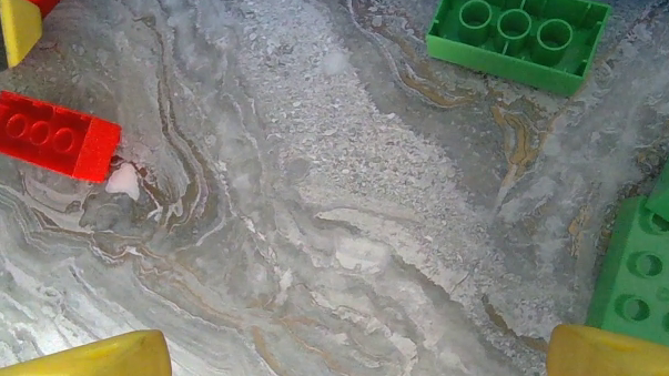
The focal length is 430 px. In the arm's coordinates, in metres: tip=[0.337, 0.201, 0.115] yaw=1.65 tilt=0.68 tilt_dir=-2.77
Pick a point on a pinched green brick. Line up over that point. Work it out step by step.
Pinched green brick: pixel (531, 36)
Spot straight below the gripper: (411, 311)
Error right in the picture ≈ 0.057 m
Error up in the picture ≈ 0.110 m
Picture right, in the arm's axes = (cos(yaw), sin(yaw)) = (cos(1.65), sin(1.65)) = (-0.079, 0.997)
Picture up, in the arm's axes = (-sin(yaw), cos(yaw)) = (-0.997, -0.079)
Move = error right * picture right + error up * picture up = 0.057 * (-0.079, 0.997) + 0.110 * (-0.997, -0.079) = (-0.114, 0.048) m
Target = tip + move = (0.337, 0.201) + (-0.114, 0.048) = (0.223, 0.249) m
Length of the move = sqrt((-0.114)^2 + 0.048^2) = 0.124 m
Lined up already (within 0.02 m)? 0.124 >= 0.02, so no
